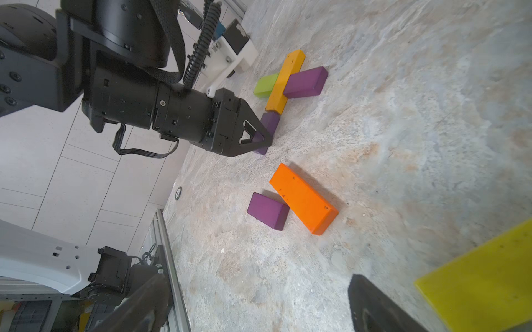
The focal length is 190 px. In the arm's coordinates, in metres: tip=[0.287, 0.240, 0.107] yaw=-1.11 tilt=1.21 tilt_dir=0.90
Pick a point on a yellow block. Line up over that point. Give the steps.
Yellow block: pixel (474, 282)
Spot straight below the gripper: (348, 289)
Offset right in the picture ≈ 0.073 m
Offset up in the picture ≈ 0.002 m
Picture right, in the arm's axes = (cos(yaw), sin(yaw)) = (cos(-1.11), sin(-1.11)) = (0.445, -0.896)
Picture up, in the arm's axes = (-sin(yaw), cos(yaw)) = (0.896, 0.445)
Move = offset right × picture right + offset up × picture up = 0.073 × (0.445, -0.896) + 0.002 × (0.896, 0.445) = (0.034, -0.065) m
Goal = tip + move = (0.287, 0.240) + (0.034, -0.065) = (0.321, 0.175) m
Length of the move = √(0.034² + (-0.065)²) = 0.073 m
Lined up before moving (within 0.02 m)? 0.073 ≥ 0.02, so no
